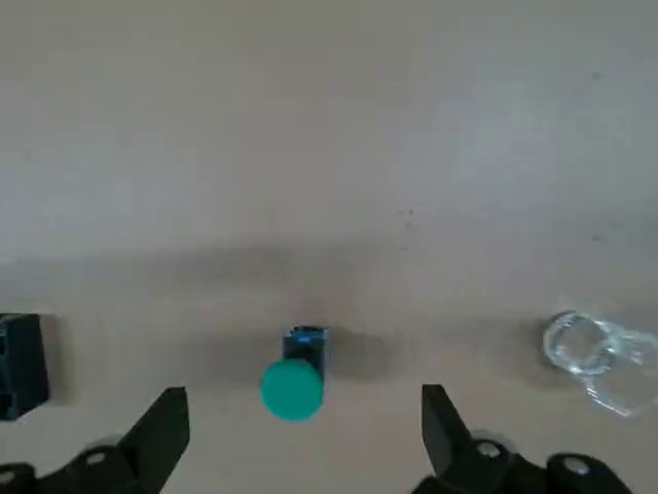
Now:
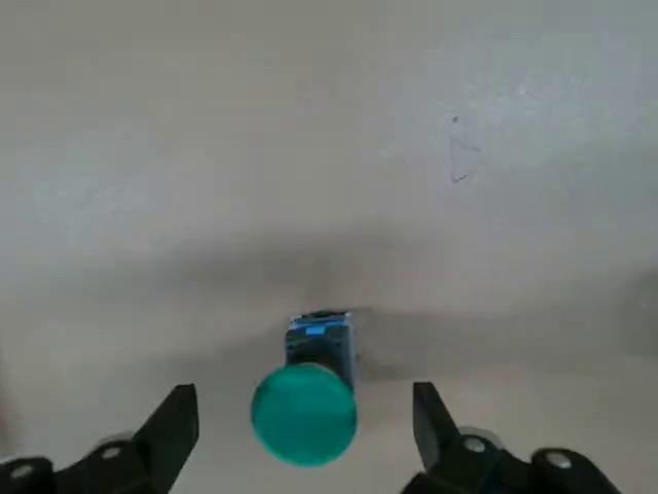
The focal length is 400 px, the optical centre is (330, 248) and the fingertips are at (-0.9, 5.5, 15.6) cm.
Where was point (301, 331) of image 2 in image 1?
[294, 339]
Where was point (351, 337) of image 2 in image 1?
[325, 346]
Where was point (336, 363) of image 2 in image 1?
[316, 362]
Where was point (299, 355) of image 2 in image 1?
[292, 353]
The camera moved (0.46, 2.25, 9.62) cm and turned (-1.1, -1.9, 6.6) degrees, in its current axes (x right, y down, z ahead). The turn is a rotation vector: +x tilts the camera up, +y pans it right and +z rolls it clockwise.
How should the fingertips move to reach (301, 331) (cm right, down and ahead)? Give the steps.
Match in image 1: (294, 339)
Lens distortion: small
Without the rotation = (294, 339) rotated by (1.1, 1.9, -6.6) degrees = (318, 334)
Parallax in x = 318 - 301 = 17 px
Pixels from centre = 318 - 330 = -12 px
Depth = (focal length * move right - pixels from centre * move ahead) / parallax = (400 * 0.46 - (-12) * 9.62) / 17 = (184 - (-115.44)) / 17 = 299.44 / 17 = 17.6 cm
Right of the camera = (x - centre x) * depth / focal length = (301 - 330) * 17.6 / 400 = -1.3 cm
Down from the camera = (y - centre y) * depth / focal length = (331 - 248) * 17.6 / 400 = 3.7 cm
From the fingertips = (right, down, depth) - fingertips = (-1.3, 3.7, 17.6) - (-0.9, 5.5, 15.6) = (-0.4, -1.8, 2.0) cm
If I closed now, would that point be between the fingertips? no
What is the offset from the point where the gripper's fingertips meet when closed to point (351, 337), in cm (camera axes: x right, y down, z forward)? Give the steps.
Match in image 1: (325, 346)
Lens distortion: small
Without the rotation = (325, 346) rotated by (1.1, 1.9, -6.6) degrees = (349, 337)
Parallax in x = 349 - 351 = -2 px, too small to triangulate
Estimated depth: about 20.1 cm
Right of the camera = (x - centre x) * depth / focal length = (351 - 330) * 20.1 / 400 = 1.1 cm
Down from the camera = (y - centre y) * depth / focal length = (337 - 248) * 20.1 / 400 = 4.5 cm
From the fingertips = (right, down, depth) - fingertips = (1.1, 4.5, 20.1) - (-0.9, 5.5, 15.6) = (2.0, -1.0, 4.5) cm
If I closed now, would that point be between the fingertips? no
